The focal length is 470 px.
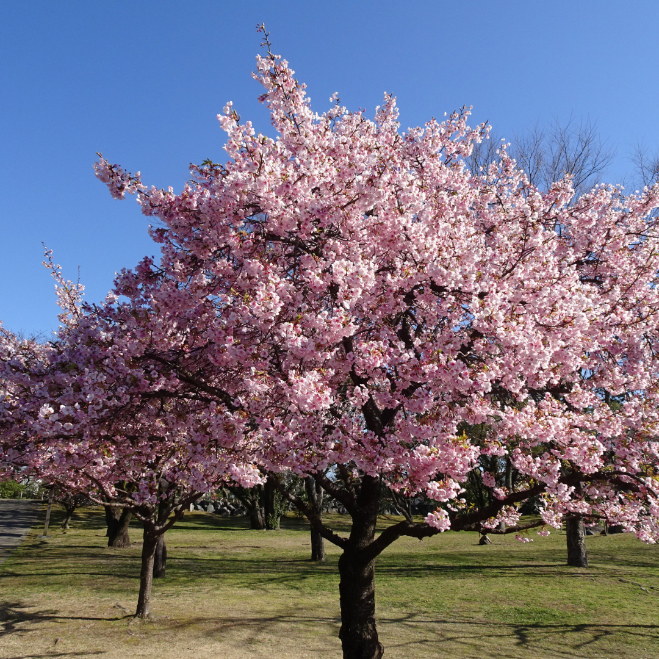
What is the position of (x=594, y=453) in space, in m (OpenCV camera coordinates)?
(3.40, 1.59, 6.05)

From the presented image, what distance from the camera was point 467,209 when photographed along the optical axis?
8.06m

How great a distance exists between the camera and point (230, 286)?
657 centimetres

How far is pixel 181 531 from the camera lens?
27.1 meters

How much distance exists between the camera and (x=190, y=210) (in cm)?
633

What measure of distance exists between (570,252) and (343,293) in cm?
531

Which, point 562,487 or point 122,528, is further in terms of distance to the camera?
point 122,528

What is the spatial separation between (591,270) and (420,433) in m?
5.19

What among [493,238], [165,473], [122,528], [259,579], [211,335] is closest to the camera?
[211,335]

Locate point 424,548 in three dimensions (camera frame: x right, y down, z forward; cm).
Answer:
(452, 1042, 2247)

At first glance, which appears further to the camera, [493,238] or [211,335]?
[493,238]

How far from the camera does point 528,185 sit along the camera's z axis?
10.1 m

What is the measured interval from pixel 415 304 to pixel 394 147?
139 inches

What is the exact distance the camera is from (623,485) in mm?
6656

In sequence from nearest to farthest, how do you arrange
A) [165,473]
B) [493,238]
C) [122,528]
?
[493,238] → [165,473] → [122,528]

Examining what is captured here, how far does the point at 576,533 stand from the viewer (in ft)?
51.0

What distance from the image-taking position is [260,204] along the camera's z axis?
5871 millimetres

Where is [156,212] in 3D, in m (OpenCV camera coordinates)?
(-2.33, -1.57, 6.35)

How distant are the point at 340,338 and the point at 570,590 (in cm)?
1204

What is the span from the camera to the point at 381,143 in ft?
25.3

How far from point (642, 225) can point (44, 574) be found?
62.1 ft

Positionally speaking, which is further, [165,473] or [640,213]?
[165,473]

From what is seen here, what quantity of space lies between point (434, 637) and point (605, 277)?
762 centimetres
